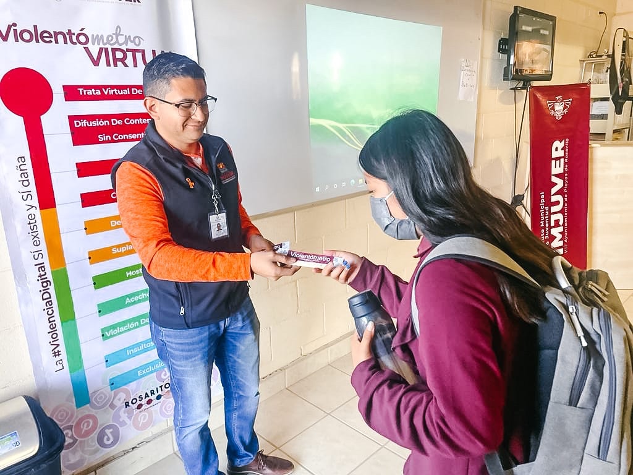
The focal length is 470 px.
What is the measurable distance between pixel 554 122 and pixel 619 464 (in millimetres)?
2970

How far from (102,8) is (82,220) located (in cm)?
68

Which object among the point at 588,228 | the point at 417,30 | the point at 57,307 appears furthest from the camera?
the point at 588,228

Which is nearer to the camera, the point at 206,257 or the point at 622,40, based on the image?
the point at 206,257

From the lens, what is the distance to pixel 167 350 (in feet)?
4.91

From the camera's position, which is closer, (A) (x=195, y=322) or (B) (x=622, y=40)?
(A) (x=195, y=322)

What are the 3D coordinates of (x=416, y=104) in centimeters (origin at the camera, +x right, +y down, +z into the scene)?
(59, -77, 275)

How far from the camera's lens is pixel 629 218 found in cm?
348

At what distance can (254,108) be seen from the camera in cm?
198

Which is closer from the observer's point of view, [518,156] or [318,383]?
[318,383]

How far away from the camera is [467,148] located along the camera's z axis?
322cm

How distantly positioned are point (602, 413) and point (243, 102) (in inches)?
63.8

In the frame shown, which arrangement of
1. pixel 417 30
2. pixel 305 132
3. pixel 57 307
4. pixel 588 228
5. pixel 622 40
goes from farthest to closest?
pixel 622 40, pixel 588 228, pixel 417 30, pixel 305 132, pixel 57 307

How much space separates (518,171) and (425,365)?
3389 mm

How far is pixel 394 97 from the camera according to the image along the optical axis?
2609 mm

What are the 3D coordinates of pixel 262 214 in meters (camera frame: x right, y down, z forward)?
(-0.24, -0.10, 2.12)

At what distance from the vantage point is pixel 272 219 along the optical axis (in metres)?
2.17

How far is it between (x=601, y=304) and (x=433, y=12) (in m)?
2.34

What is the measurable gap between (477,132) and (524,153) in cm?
72

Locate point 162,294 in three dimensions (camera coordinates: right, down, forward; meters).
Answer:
(-0.47, 0.18, 1.45)

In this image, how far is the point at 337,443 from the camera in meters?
2.08

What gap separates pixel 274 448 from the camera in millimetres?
2051

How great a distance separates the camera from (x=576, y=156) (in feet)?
11.0
